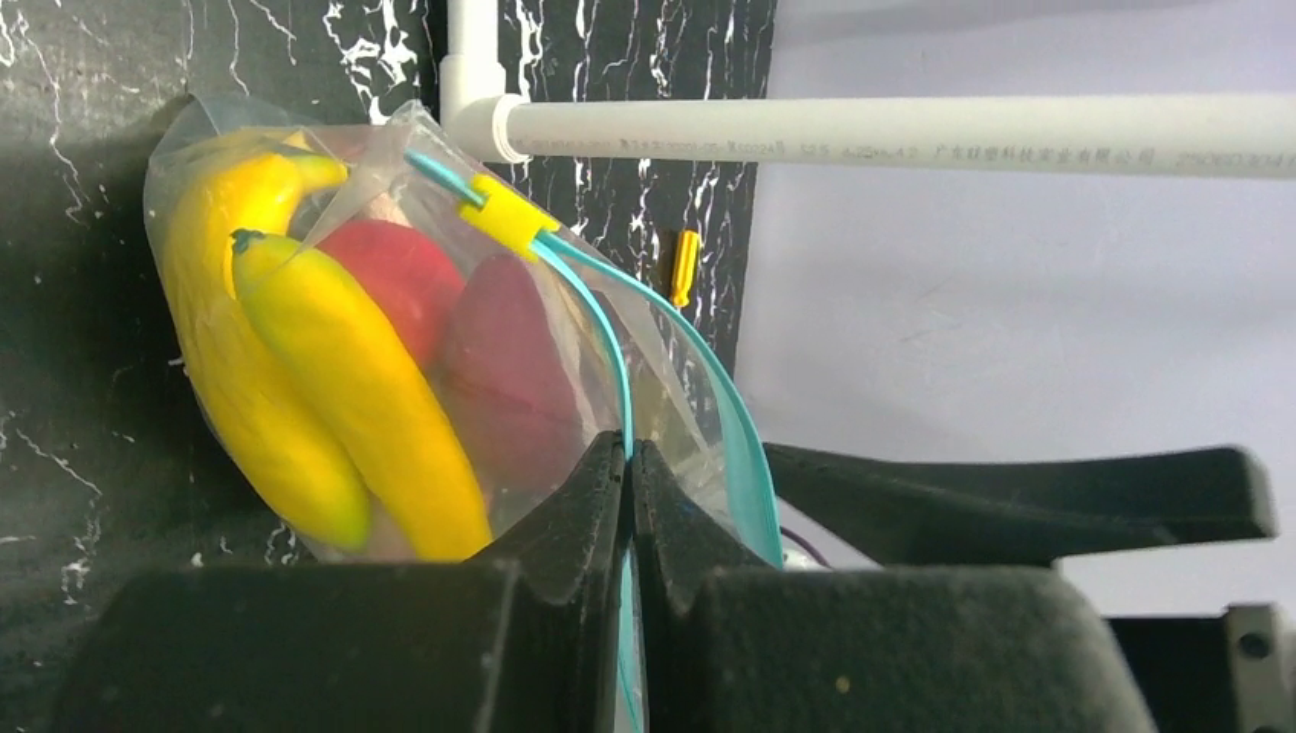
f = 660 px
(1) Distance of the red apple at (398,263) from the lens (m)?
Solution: 0.186 m
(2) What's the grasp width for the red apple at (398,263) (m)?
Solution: 0.023 m
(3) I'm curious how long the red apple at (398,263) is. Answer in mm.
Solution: 40 mm
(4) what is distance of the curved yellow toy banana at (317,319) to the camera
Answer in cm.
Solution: 17.9 cm
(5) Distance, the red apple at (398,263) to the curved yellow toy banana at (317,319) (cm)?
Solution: 2.7 cm
